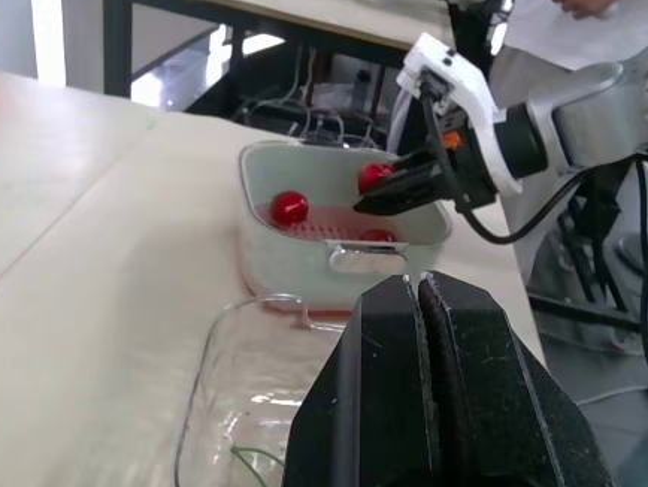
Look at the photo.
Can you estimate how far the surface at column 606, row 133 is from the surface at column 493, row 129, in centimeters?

roughly 6.6cm

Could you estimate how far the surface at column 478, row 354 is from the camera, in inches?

roughly 2.6in

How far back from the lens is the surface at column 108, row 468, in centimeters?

roughly 29.7cm

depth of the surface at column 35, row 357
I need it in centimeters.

roughly 35.3cm

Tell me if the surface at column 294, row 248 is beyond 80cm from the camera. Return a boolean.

false

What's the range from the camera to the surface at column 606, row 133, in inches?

roughly 13.2in

